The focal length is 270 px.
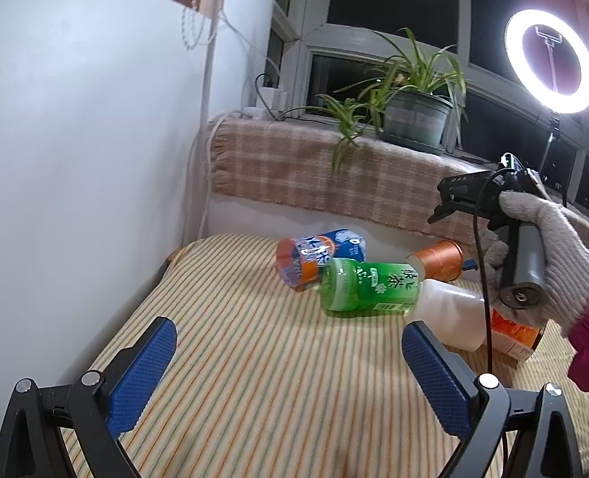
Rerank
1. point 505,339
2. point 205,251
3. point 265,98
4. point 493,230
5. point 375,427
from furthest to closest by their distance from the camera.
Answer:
1. point 265,98
2. point 205,251
3. point 505,339
4. point 493,230
5. point 375,427

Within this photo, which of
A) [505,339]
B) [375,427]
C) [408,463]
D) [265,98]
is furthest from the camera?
[265,98]

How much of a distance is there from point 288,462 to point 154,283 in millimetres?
341

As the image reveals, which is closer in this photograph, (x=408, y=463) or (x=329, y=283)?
(x=408, y=463)

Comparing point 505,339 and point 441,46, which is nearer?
point 505,339

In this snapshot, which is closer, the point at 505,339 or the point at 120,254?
the point at 505,339

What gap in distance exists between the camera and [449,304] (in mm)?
265

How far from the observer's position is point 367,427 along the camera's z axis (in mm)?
192

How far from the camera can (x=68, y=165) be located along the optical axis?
7.68 inches

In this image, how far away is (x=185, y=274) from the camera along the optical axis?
0.354 m

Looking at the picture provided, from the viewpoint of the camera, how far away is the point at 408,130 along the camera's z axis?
0.465 meters

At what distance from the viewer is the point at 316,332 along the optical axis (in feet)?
0.966

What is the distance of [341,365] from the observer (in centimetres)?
25.4

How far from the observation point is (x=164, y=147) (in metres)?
0.353

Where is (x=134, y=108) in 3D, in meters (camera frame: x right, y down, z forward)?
(-0.194, -0.162, 0.266)

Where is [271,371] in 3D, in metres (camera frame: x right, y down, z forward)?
(-0.022, 0.126, 0.237)

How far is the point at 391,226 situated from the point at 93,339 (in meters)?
0.484

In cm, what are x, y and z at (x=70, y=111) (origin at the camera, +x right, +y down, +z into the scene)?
(-21.3, -12.5, 17.5)

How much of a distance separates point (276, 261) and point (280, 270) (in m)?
0.015

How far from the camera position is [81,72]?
0.552 feet

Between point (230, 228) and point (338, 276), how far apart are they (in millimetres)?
271

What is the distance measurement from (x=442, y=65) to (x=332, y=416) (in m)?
1.261
